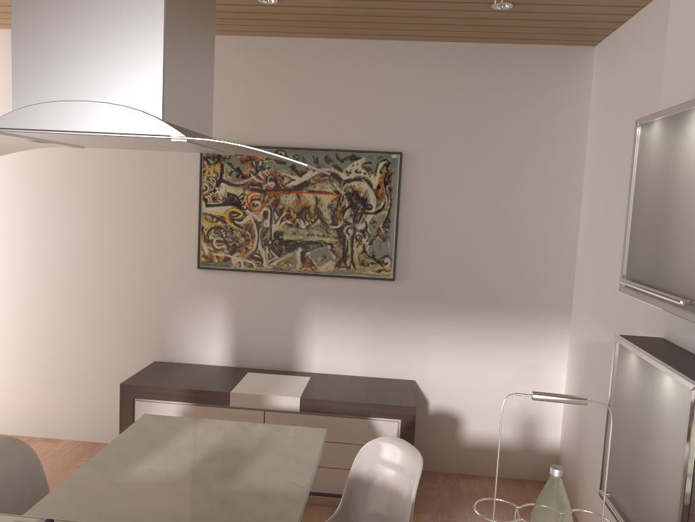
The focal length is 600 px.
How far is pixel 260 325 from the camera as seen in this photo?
12.8 feet

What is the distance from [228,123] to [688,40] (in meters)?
2.60

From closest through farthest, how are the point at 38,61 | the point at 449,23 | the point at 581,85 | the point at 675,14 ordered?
the point at 38,61 < the point at 675,14 < the point at 449,23 < the point at 581,85

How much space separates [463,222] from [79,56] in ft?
9.91

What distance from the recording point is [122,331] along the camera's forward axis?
400 centimetres

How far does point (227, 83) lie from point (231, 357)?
175 centimetres

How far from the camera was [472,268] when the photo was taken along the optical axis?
376 centimetres

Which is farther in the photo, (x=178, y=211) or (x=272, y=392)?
(x=178, y=211)

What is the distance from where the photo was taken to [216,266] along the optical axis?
153 inches

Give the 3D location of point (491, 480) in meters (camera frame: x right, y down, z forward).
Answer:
(0.91, 1.39, 3.82)

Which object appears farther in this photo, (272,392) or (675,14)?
(272,392)

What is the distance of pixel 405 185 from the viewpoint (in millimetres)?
3744

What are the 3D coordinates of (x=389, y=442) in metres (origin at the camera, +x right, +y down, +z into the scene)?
(0.16, 0.68, 2.26)

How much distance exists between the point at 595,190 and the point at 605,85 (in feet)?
1.91

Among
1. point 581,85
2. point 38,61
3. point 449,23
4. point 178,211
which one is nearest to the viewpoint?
point 38,61

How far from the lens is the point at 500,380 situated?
3.81 metres

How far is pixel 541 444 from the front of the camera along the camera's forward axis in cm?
383

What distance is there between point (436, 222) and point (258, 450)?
6.42 feet

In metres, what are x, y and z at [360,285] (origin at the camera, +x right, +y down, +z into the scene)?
(0.08, 0.16, 3.83)

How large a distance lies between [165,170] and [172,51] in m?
3.05

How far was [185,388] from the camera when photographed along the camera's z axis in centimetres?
344

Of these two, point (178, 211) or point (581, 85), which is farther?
point (178, 211)

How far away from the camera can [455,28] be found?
3360mm
